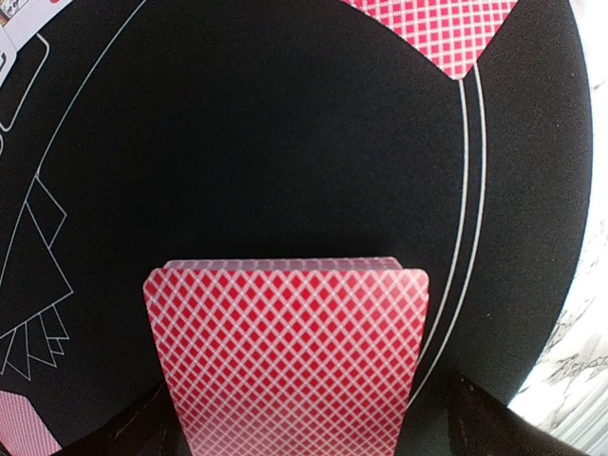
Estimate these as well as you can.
What's the depth to the surface at 336,286?
=> 2.6 in
What distance separates the surface at 109,281 from the camera?
=> 3.2 in
Find the distance between the surface at 120,230 and the camera.
=> 3.1 in
Range to the surface at 447,174?
=> 2.9 in
How far does the surface at 305,326 lie from the point of view of this shot?
=> 2.7 in
